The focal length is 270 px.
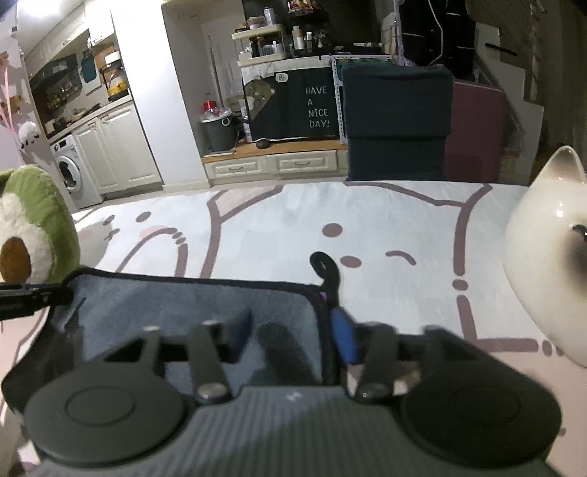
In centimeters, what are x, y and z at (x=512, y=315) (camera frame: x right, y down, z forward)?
(17.1, 5.2, 15.7)

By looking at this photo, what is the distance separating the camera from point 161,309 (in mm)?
205

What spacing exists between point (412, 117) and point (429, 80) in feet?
0.495

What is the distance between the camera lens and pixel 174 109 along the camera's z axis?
163.5 cm

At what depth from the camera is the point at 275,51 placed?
143.5 cm

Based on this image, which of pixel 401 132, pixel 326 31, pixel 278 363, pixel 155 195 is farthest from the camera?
pixel 155 195

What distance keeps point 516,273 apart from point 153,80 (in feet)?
7.010

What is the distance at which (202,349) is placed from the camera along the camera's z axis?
75mm

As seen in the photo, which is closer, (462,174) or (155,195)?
(462,174)

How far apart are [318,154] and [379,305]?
1719 millimetres

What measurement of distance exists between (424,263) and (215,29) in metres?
2.310

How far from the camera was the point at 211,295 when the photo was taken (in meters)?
0.212

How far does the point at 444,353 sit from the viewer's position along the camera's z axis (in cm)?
7.3

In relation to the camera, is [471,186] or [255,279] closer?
[255,279]

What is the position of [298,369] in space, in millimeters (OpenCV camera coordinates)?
(3, 73, 154)

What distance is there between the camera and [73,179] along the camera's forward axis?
82.14 inches

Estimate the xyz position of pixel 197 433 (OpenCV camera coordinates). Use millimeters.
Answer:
(-19, 36, 42)

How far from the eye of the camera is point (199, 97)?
1757 millimetres

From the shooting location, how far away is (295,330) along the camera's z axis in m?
0.177

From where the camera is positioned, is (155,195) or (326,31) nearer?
(326,31)

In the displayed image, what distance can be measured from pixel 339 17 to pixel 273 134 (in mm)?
1042

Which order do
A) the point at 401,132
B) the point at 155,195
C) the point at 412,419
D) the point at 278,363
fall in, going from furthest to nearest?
the point at 155,195
the point at 401,132
the point at 278,363
the point at 412,419

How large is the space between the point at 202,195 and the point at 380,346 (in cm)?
33.7
